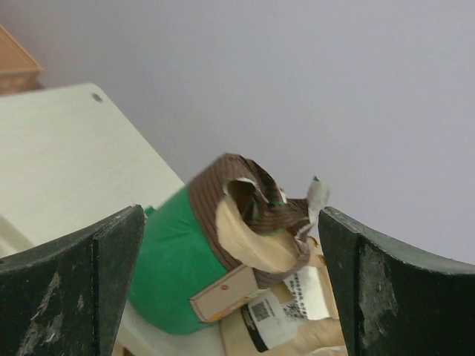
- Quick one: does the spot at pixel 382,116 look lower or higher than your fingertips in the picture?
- Higher.
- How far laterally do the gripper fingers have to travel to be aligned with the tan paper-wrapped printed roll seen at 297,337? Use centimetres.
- Right by 5 cm.
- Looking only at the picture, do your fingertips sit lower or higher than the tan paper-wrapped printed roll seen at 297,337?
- Higher.
